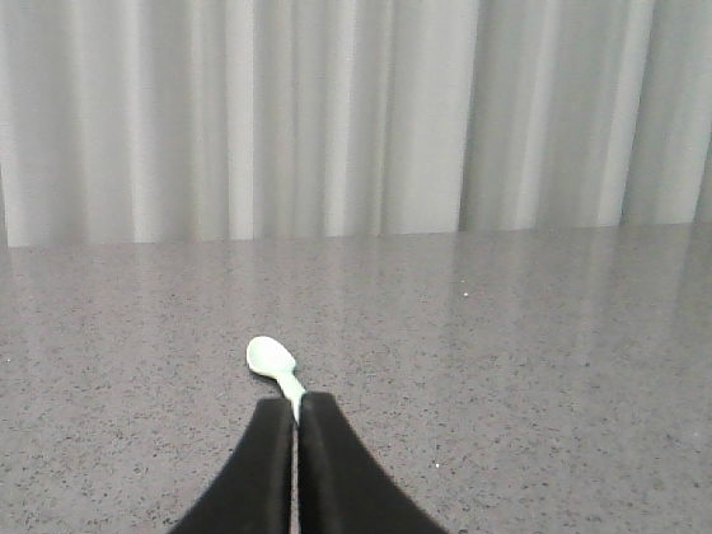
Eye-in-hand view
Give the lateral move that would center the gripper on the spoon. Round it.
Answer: 1 cm to the left
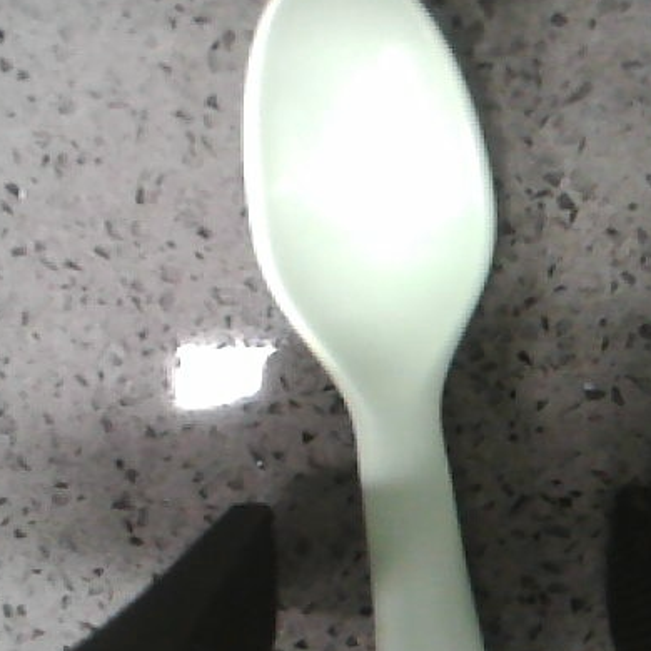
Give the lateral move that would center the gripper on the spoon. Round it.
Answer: 1 cm to the left
